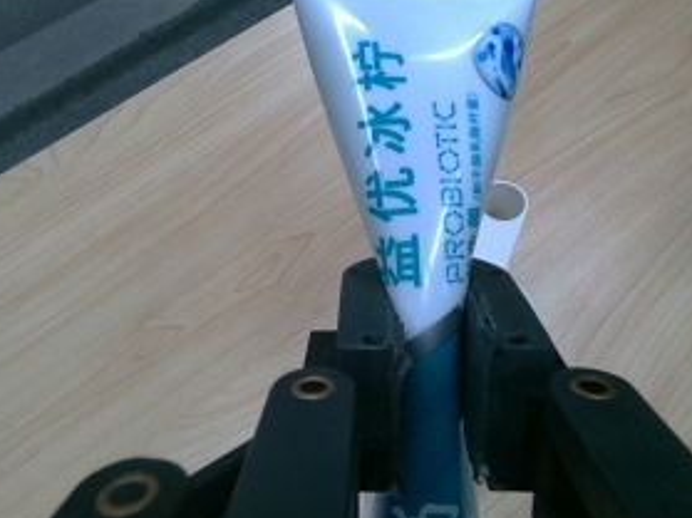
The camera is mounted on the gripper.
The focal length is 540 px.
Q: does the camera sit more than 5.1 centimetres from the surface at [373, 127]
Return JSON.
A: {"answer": true}
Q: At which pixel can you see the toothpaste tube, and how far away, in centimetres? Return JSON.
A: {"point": [425, 135], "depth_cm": 8}
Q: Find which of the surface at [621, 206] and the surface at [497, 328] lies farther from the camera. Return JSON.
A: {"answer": "surface at [621, 206]"}
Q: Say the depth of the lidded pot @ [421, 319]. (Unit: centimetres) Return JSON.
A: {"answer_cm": null}
